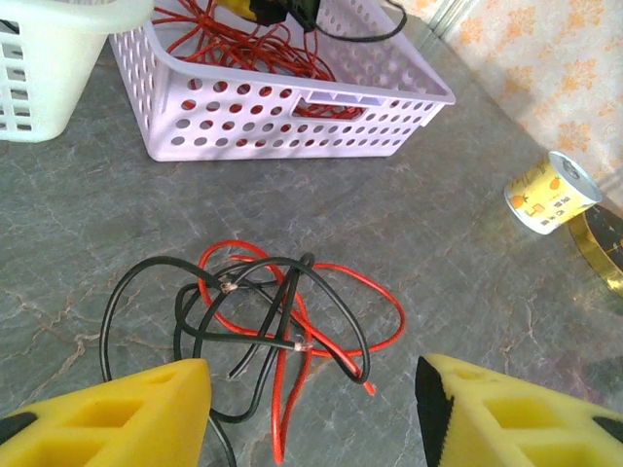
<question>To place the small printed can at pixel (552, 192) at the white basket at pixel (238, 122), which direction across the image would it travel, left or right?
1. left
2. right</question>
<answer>1</answer>
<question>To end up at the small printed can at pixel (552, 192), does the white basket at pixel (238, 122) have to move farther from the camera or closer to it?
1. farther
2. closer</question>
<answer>1</answer>
